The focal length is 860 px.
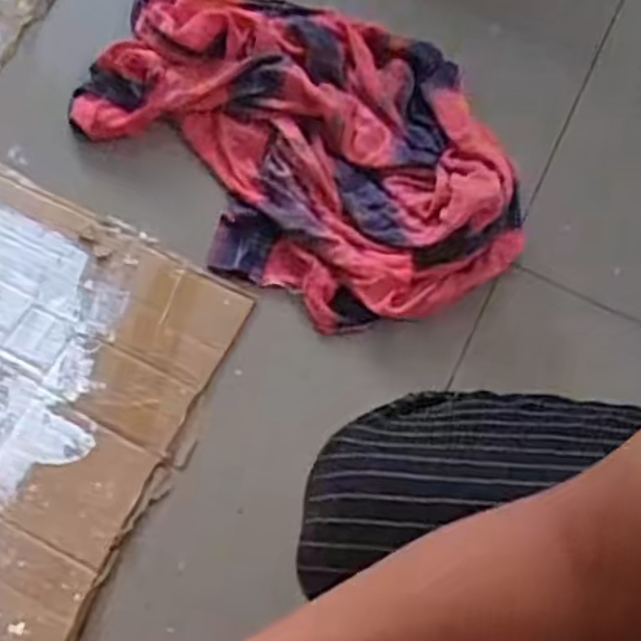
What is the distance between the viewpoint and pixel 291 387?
2.400 feet

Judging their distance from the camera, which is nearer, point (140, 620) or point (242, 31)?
point (140, 620)

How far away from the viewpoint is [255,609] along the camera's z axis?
66.2cm

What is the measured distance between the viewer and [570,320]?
77.7 cm

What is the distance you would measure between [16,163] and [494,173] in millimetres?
444

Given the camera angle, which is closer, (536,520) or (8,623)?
(536,520)

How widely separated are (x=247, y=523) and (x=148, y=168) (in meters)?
0.340

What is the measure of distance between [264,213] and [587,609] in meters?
0.519

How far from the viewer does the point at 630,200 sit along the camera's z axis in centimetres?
113.3

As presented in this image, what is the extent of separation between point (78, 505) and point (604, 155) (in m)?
0.770

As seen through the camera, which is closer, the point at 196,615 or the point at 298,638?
the point at 298,638

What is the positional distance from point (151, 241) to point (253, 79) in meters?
0.182

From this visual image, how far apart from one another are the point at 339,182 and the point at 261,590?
354 mm

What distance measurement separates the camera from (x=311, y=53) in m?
0.834

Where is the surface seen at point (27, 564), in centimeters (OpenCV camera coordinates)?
(-22.3, 18.4, 66.3)

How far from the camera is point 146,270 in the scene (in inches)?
29.87

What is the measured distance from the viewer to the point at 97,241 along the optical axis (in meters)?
0.761

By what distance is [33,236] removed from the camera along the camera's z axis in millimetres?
762

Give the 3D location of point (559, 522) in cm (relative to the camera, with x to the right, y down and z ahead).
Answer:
(8.6, 7.2, 32.5)

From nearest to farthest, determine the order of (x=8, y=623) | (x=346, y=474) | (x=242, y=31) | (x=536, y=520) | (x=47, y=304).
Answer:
(x=536, y=520), (x=346, y=474), (x=8, y=623), (x=47, y=304), (x=242, y=31)

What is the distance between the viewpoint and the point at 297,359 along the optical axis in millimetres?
742

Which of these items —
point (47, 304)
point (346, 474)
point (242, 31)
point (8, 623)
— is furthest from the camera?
point (242, 31)

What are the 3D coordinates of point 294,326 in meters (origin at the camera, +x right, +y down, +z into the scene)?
(-0.023, 0.004, 0.753)
